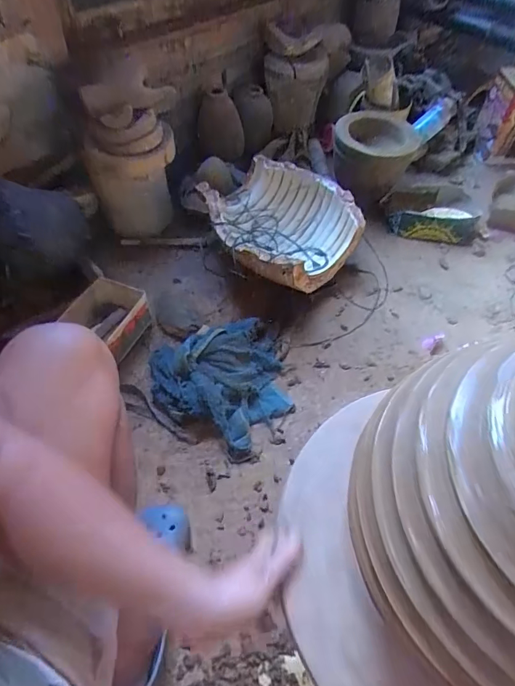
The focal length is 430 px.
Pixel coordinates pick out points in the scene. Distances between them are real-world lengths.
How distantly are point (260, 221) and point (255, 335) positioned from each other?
0.353 m

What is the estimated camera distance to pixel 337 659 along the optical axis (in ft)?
1.419

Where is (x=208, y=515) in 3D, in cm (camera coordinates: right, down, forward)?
(-8.5, 30.0, 74.6)

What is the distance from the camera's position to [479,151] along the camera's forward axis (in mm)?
1351

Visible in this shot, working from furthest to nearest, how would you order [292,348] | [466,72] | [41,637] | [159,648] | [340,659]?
1. [466,72]
2. [292,348]
3. [159,648]
4. [340,659]
5. [41,637]

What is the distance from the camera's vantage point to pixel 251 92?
1.220 m

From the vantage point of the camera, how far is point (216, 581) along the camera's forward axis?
402 millimetres

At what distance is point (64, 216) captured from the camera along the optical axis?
2.982 feet

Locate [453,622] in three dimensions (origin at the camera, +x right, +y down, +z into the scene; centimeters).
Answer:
(12.2, 17.4, 26.7)

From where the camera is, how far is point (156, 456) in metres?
0.802

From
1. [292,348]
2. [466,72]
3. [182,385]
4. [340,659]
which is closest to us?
[340,659]

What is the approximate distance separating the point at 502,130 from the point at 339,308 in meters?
0.785

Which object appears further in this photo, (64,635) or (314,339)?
(314,339)

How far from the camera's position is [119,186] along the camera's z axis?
3.301 feet

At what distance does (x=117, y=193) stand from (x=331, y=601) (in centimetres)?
94.2

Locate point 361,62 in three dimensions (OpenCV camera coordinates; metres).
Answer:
(0.300, -0.807, 1.234)

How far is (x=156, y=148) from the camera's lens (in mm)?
971

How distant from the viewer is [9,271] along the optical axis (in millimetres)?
868

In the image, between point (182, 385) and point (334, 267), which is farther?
point (334, 267)

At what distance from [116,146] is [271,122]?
62.9cm

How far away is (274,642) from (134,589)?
36.2 cm

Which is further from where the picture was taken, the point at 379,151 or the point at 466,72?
the point at 466,72

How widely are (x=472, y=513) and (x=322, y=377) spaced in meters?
0.656
